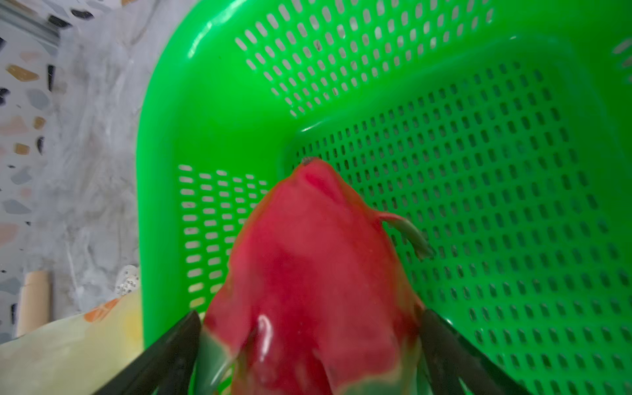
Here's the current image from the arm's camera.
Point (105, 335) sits 15.3 centimeters from the camera.
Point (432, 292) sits 13.9 centimeters from the camera.
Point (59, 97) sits 43.3 centimeters from the camera.
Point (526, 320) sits 12.0 centimeters from the camera.
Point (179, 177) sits 13.1 centimeters from the camera.
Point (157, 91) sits 12.7 centimeters from the camera.
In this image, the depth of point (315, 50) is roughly 13.2 centimeters.
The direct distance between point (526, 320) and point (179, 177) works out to 20.9 centimeters.
